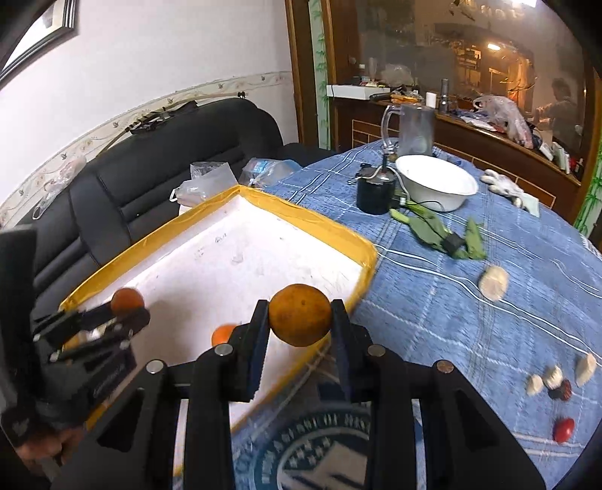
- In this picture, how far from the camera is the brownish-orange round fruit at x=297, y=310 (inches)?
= 3.9
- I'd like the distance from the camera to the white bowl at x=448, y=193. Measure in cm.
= 25.1
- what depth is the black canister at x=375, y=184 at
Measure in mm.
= 275
